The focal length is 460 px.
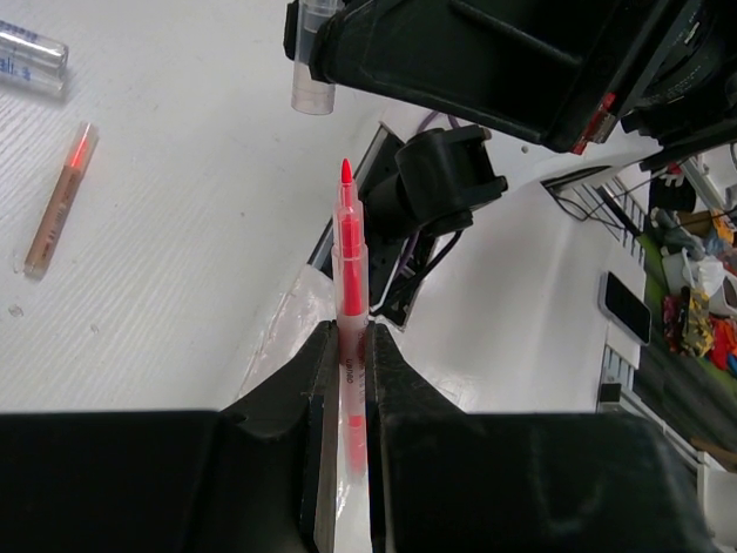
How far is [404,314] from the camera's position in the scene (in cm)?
49.0

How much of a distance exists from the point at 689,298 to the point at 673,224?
0.556 meters

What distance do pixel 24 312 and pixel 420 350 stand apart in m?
0.346

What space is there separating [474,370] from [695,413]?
3.014 m

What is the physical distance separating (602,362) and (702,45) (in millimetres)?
621

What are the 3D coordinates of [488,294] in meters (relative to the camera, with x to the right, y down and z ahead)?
(0.152, 0.022, 0.578)

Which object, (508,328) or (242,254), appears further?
(508,328)

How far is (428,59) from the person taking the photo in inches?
4.47

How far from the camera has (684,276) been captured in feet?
9.552

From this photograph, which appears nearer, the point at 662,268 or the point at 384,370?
the point at 384,370

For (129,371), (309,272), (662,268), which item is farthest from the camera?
(662,268)

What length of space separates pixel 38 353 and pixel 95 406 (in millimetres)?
50

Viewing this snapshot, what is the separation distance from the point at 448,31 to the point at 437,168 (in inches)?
10.47

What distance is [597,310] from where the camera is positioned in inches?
28.70

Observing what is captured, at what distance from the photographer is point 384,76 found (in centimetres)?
10.9

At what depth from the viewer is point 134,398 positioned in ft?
1.070

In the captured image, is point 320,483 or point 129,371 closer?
point 320,483

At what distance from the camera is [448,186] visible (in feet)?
1.225

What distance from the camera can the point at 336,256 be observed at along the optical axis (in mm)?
125

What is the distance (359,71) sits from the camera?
0.342 feet

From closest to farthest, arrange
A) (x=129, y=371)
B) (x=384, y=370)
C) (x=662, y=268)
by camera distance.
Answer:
(x=384, y=370), (x=129, y=371), (x=662, y=268)

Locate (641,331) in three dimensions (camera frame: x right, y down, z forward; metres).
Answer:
(0.472, 0.095, 0.781)

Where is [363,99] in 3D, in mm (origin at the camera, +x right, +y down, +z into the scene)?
(-6, -201, 522)
